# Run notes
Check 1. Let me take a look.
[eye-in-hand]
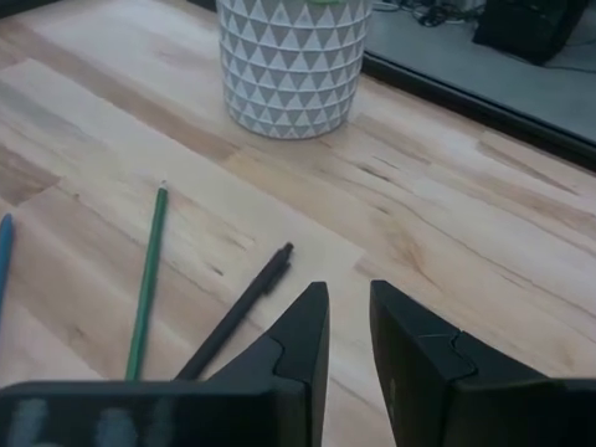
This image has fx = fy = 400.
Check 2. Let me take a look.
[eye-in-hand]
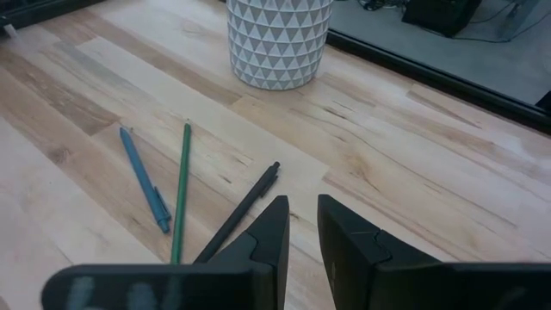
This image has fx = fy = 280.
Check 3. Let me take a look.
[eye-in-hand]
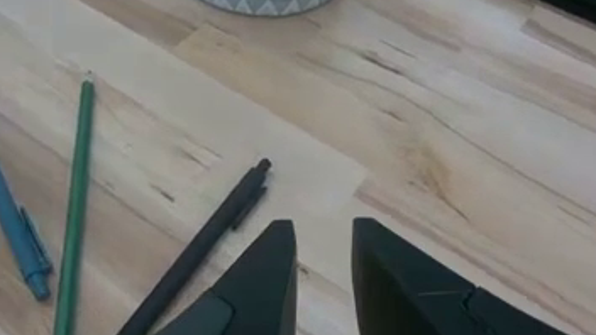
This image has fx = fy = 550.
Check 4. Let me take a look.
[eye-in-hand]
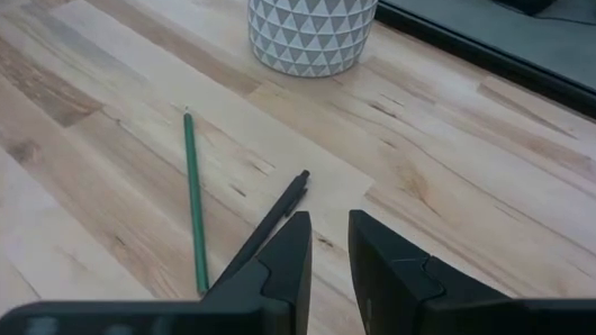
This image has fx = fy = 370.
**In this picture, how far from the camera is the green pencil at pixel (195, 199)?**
27.6 centimetres

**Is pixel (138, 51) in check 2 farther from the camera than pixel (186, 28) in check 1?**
no

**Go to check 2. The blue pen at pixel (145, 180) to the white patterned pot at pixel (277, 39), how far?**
21.1 centimetres

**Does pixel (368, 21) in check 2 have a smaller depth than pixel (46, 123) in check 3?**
no

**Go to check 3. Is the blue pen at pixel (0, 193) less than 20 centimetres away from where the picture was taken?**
no

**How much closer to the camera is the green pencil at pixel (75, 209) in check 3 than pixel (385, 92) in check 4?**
11.4 centimetres

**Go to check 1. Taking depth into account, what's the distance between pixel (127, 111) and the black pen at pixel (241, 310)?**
25.5 centimetres

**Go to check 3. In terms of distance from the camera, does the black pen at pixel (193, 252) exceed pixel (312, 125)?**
no

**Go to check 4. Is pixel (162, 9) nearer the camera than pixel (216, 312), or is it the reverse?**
pixel (216, 312)

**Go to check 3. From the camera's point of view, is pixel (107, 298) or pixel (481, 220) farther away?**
pixel (481, 220)

